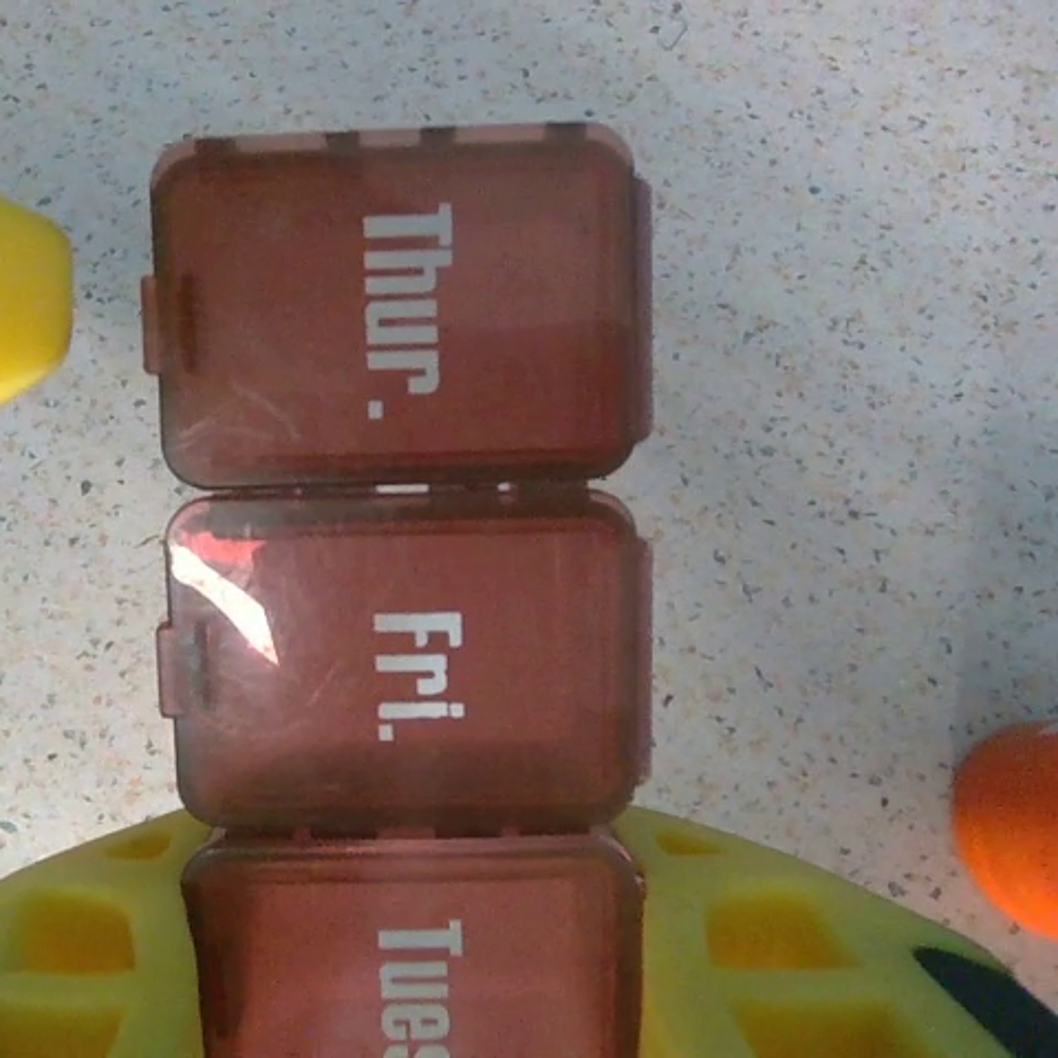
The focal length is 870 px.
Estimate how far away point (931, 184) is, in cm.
26.8
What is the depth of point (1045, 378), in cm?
25.0
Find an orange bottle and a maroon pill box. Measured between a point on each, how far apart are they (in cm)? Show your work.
Orange bottle: pixel (1030, 787), depth ≈ 19.2 cm
Maroon pill box: pixel (397, 948), depth ≈ 7.0 cm
Difference across the image ≈ 14.2 cm
Depth difference = 19.2 − 7.0 = 12.2 cm
Total distance = √(difference across the image² + depth difference²) = √(14.2² + 12.2²) = 18.7 cm
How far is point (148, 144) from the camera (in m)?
0.274
